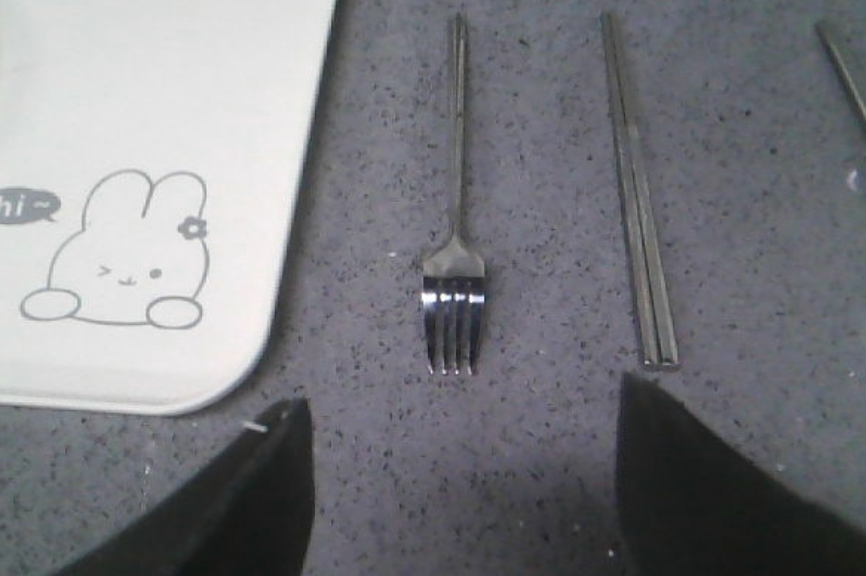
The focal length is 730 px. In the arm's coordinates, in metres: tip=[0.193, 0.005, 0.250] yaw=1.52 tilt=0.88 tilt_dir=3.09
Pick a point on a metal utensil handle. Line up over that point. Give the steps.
Metal utensil handle: pixel (838, 52)
Going straight down, the gripper lands at: (474, 564)
Offset right in the image: about 0.181 m
Offset up in the image: about 0.228 m
Image right, in the arm's axes = (cos(yaw), sin(yaw)) = (cos(1.52), sin(1.52)) = (0.051, 0.999)
Image up, in the arm's axes = (-sin(yaw), cos(yaw)) = (-0.999, 0.051)
Move = offset right * image right + offset up * image up = 0.181 * (0.051, 0.999) + 0.228 * (-0.999, 0.051) = (-0.219, 0.192) m
Goal = tip + move = (0.193, 0.005) + (-0.219, 0.192) = (-0.026, 0.197) m
Length of the move = sqrt((-0.219)^2 + 0.192^2) = 0.291 m
Lined up already (within 0.02 m)? 0.291 >= 0.02, so no
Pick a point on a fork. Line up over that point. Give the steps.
Fork: pixel (452, 290)
Going straight down, the gripper lands at: (474, 564)
Offset right in the image: about -0.007 m
Offset up in the image: about 0.097 m
Image right, in the arm's axes = (cos(yaw), sin(yaw)) = (cos(1.52), sin(1.52)) = (0.051, 0.999)
Image up, in the arm's axes = (-sin(yaw), cos(yaw)) = (-0.999, 0.051)
Move = offset right * image right + offset up * image up = -0.007 * (0.051, 0.999) + 0.097 * (-0.999, 0.051) = (-0.097, -0.002) m
Goal = tip + move = (0.193, 0.005) + (-0.097, -0.002) = (0.096, 0.003) m
Length of the move = sqrt((-0.097)^2 + (-0.002)^2) = 0.097 m
Lined up already (within 0.02 m)? 0.097 >= 0.02, so no
